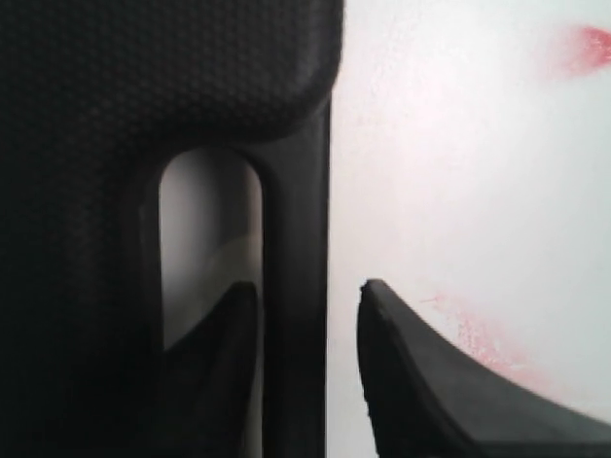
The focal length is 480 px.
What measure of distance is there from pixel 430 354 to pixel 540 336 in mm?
92

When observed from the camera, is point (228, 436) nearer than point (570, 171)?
Yes

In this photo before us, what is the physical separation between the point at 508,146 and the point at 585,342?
7.1 cm

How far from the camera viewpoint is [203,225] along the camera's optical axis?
13.0 centimetres

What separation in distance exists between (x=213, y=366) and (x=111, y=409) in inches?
0.71

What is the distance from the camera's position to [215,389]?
0.231 feet

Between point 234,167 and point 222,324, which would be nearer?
point 222,324

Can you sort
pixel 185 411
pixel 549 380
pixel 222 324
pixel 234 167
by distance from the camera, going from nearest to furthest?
pixel 185 411
pixel 222 324
pixel 234 167
pixel 549 380

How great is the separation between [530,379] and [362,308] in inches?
3.21

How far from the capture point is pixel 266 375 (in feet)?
0.364

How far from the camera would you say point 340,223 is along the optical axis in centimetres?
13.7

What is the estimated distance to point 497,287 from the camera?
0.150 meters

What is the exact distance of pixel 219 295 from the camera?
0.445ft

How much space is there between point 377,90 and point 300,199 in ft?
0.165

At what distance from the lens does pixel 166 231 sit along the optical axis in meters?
0.129

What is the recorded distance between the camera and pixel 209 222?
0.130 m

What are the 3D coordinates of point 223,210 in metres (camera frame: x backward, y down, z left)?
(-0.130, -0.005, 0.022)

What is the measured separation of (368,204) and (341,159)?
0.015 metres

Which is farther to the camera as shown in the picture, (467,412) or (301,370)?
(301,370)

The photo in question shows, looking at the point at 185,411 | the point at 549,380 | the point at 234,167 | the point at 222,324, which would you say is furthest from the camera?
the point at 549,380

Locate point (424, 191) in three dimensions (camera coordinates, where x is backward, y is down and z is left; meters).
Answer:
(-0.139, -0.011, -0.035)

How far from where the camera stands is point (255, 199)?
0.429 feet

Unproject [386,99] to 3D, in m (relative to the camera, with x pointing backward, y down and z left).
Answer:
(-0.131, -0.036, -0.022)
